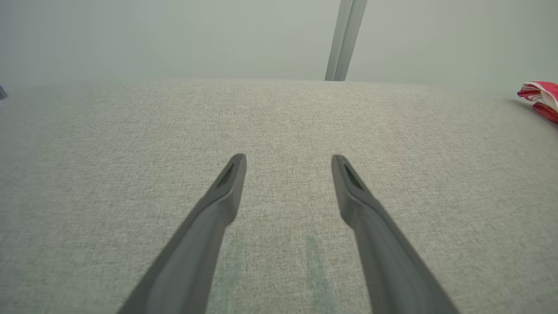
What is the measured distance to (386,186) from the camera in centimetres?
17.8

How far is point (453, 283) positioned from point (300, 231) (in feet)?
0.324

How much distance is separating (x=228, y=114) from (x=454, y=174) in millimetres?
237

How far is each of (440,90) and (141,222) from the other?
48.0 cm

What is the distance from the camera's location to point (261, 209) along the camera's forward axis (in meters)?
0.153

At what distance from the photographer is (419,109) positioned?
0.292 meters

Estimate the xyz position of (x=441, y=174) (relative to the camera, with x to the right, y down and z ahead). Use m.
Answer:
(0.150, 0.023, 0.193)

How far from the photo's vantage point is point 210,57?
593 millimetres

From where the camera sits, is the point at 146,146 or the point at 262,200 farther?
the point at 146,146

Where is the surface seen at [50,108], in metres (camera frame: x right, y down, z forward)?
(-0.278, -0.050, 0.242)

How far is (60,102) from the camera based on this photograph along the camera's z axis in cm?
25.5

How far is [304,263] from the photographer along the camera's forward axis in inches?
5.09

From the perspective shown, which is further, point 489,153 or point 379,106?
point 379,106

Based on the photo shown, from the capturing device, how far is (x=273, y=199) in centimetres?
16.0

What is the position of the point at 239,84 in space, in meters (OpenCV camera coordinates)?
(-0.061, -0.100, 0.324)

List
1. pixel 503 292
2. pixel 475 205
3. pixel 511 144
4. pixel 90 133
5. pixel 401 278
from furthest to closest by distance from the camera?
pixel 511 144 > pixel 90 133 > pixel 475 205 > pixel 503 292 > pixel 401 278

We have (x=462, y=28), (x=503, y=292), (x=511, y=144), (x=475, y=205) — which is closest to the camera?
(x=503, y=292)

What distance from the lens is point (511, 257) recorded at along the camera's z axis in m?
0.138

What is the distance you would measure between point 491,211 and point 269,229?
18.1cm

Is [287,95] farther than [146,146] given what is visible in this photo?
Yes

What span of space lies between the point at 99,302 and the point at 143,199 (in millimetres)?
64

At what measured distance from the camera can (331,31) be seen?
0.587 m

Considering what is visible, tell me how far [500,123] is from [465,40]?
1.759 ft
